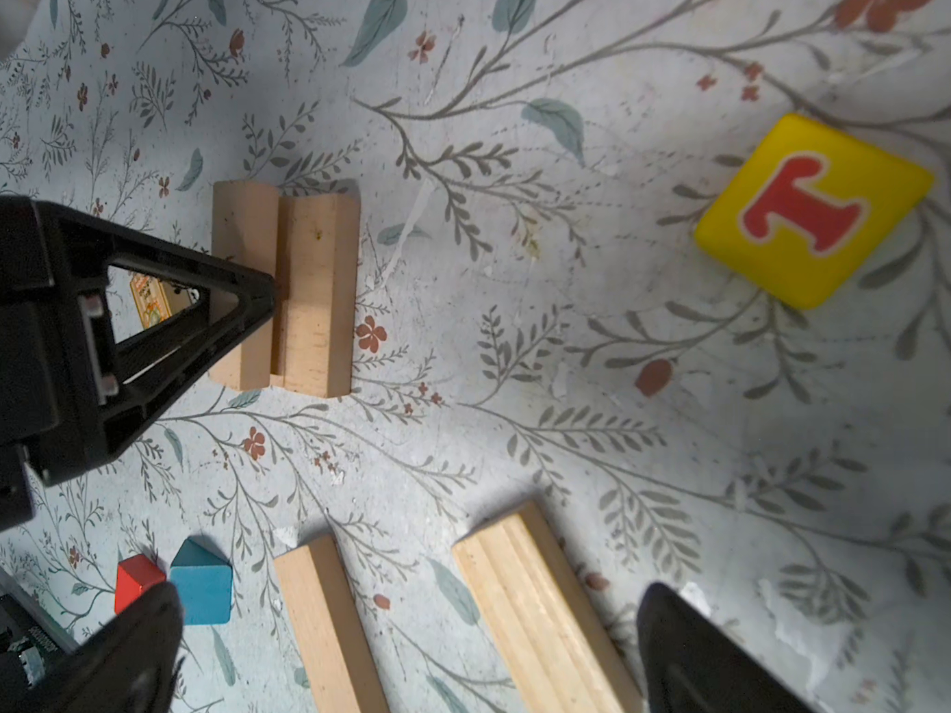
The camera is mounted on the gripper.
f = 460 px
Question: From the camera's perspective, is 'to the left of the yellow cube at (819,193)' a wrong description of where the smooth tan plank at (578,687) is?
Answer: No.

Question: If you cut the photo vertically between the red cube at (140,573) and the yellow cube at (819,193), would the yellow cube at (819,193) be on the right-hand piece?
Answer: Yes.

Question: Using column numbers that increase to the right, is the column of the red cube at (140,573) the smaller number compared with the smooth tan plank at (578,687)?
Answer: Yes.

Question: Right or left: which direction should I push the grooved tan plank at (244,213) to widen its gap from the photo's centre line?
Answer: Left.

Question: If you ran np.fliplr on the photo, which side would the grooved tan plank at (244,213) appear on, right or left?
Answer: Right.

Question: If the smooth tan plank at (578,687) and the red cube at (140,573) were towed in a line straight toward the camera, would the smooth tan plank at (578,687) be in front?
Answer: Yes.

